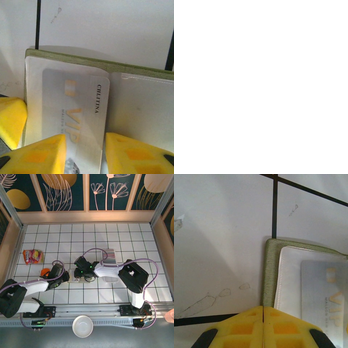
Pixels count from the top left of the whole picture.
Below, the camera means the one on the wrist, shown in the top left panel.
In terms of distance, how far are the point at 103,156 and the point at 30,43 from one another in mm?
108

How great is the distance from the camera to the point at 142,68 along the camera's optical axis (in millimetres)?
86

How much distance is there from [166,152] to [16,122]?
10.3cm

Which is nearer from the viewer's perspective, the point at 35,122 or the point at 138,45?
the point at 138,45

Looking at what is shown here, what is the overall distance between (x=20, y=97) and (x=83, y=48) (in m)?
0.080

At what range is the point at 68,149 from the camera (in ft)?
0.353

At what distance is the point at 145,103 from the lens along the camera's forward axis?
85 millimetres

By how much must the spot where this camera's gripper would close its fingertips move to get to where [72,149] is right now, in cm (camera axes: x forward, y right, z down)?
(1.3, -1.0, 1.1)

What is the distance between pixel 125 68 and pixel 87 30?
0.039 metres

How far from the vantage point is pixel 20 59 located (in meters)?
0.129

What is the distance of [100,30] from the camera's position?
0.097m

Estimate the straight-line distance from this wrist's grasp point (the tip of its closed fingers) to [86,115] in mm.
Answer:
17

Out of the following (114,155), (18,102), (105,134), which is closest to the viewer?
(114,155)

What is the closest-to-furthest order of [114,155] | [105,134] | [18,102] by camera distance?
[114,155], [105,134], [18,102]

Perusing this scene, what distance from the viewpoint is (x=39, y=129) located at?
12.1cm

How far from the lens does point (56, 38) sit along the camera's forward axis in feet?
0.366

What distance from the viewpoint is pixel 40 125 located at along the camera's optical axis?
12.0cm

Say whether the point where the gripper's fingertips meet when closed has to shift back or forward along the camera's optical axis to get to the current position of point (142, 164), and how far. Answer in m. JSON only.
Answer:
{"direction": "back", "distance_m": 0.035}

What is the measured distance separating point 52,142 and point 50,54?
65mm

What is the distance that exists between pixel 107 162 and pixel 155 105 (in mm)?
46

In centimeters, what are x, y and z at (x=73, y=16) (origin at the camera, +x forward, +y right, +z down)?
(10.3, -1.0, -5.1)

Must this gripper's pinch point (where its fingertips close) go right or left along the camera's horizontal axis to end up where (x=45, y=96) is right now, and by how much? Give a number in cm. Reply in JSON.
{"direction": "left", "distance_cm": 3.2}

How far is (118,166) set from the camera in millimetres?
63

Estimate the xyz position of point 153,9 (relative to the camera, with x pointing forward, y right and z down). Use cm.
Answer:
(8.3, 3.8, -4.4)

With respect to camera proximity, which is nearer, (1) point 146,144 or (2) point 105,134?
(1) point 146,144

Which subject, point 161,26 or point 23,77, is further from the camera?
point 23,77

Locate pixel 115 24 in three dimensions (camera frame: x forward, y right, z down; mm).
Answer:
(93, 18, -40)
